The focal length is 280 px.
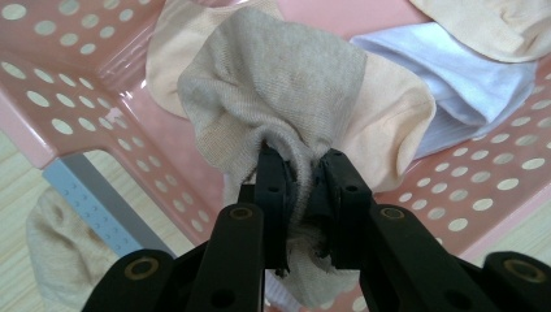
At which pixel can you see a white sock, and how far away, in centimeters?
[468,83], 15.8 centimeters

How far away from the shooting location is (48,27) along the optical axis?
13.5cm

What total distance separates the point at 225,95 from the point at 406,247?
71 mm

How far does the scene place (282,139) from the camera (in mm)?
91

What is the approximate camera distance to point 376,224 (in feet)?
0.230

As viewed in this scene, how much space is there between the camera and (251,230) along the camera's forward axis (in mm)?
66

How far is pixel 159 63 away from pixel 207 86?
0.328 feet

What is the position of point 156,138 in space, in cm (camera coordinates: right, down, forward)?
(-8.1, -1.2, 19.0)

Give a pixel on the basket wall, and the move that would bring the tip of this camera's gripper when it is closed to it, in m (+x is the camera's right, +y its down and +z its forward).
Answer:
(59, 91), offset (-0.116, -0.039, 0.024)

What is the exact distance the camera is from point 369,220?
0.074 metres

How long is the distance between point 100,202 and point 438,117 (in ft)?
0.631

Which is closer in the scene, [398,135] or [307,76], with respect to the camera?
[307,76]

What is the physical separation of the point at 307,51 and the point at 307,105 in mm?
19

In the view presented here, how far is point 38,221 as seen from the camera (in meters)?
0.184

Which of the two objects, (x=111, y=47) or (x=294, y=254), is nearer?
(x=294, y=254)

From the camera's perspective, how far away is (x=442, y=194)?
0.159 metres

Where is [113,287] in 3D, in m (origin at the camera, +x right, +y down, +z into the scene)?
(-0.031, 0.025, 0.053)

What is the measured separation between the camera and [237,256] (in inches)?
2.27

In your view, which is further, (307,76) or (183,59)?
(183,59)
